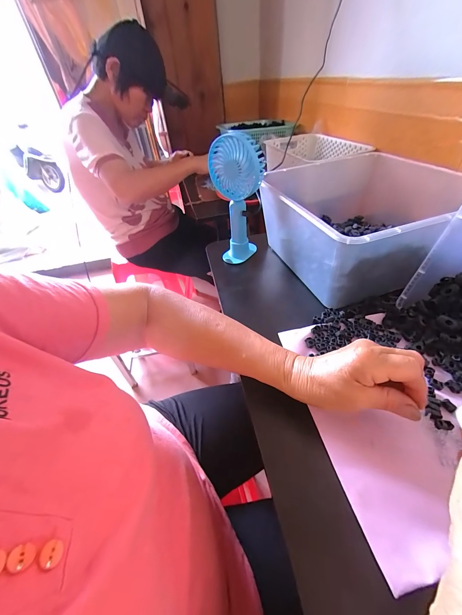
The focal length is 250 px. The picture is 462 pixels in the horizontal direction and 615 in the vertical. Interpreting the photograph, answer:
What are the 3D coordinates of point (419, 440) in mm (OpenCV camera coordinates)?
(195, 137, 258)

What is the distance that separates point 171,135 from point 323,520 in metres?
1.79

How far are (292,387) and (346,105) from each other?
91.0cm

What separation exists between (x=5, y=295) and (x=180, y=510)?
0.25m

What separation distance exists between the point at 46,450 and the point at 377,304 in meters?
0.43

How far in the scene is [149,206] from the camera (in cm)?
95.0

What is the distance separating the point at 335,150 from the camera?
805mm

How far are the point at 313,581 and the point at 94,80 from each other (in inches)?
46.71

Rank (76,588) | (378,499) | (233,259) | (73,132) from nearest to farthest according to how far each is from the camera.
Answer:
1. (76,588)
2. (378,499)
3. (233,259)
4. (73,132)

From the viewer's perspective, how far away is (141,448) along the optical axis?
221 mm

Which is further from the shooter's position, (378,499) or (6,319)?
(378,499)

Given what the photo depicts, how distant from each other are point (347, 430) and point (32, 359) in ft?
0.99

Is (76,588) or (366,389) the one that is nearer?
(76,588)

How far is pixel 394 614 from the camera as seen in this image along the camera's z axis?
7.00 inches

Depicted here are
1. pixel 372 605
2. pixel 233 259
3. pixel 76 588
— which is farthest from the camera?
pixel 233 259

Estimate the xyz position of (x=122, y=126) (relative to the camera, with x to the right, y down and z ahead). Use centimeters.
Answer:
(-38.1, -63.3, 87.6)

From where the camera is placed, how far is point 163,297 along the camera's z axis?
1.080ft

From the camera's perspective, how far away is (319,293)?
0.41m

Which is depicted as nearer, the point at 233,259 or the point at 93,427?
the point at 93,427

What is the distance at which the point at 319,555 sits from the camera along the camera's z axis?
0.21 meters

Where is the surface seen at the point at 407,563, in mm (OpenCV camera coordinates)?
(136, 197, 192)

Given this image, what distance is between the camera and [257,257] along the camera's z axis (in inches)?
21.29

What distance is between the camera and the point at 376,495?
0.22 metres
